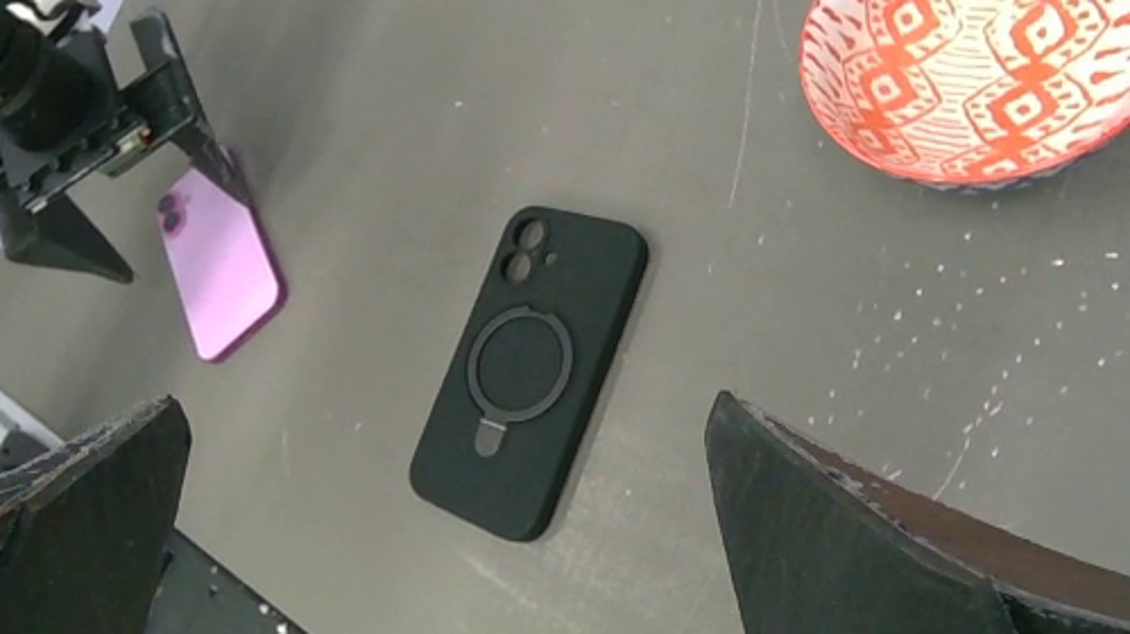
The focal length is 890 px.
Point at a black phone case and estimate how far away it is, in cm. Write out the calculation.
Location: (510, 413)
Endpoints: (468, 522), (588, 216)
Span in the image = √((588 - 468)² + (522 - 216)²) = 329 px
True span ≈ 14.9 cm
Depth = focal length × true span / span in the image = 890 × 14.9 / 329 = 40.3 cm
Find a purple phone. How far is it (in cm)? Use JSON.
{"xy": [225, 268], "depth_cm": 55.0}
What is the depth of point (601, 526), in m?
0.374
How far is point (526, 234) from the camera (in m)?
0.438
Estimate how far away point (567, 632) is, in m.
0.367
